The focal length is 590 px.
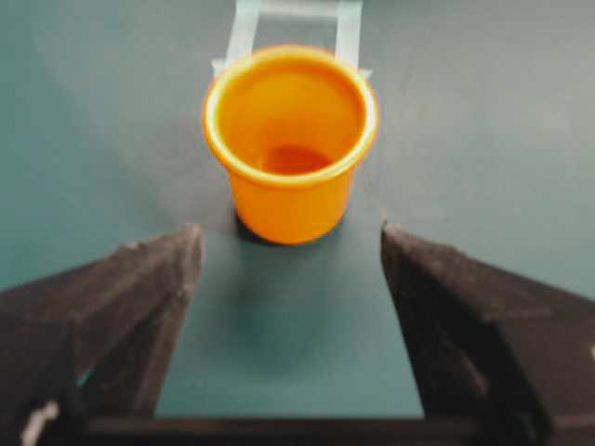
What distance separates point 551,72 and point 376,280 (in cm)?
13.8

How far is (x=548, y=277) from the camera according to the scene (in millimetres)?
223

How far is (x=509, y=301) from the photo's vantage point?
0.292ft

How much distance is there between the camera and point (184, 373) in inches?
8.13

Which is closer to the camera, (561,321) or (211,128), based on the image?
(561,321)

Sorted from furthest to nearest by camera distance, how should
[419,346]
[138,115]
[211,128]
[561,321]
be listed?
[138,115], [211,128], [419,346], [561,321]

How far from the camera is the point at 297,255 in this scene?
229 mm

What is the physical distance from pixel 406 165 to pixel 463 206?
2.9 cm

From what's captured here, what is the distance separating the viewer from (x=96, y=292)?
0.093 metres

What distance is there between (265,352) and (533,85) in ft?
0.570

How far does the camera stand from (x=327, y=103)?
21.7 centimetres

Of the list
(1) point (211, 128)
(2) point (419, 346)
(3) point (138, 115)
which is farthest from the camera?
(3) point (138, 115)

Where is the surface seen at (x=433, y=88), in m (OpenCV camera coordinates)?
(0.067, -0.059, 0.270)

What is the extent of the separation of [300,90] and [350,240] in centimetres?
6.1

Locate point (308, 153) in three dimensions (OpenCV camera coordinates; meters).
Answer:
(0.009, -0.027, 0.244)

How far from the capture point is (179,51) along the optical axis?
0.282 m

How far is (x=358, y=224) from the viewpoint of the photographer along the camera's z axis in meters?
0.235

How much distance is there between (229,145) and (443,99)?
11.0 cm

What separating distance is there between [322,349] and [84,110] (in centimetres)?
15.1

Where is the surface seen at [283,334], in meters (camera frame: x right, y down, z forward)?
(-0.001, 0.042, 0.213)

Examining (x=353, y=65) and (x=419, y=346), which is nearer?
(x=419, y=346)

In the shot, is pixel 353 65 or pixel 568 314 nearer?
pixel 568 314

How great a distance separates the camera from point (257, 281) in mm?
224
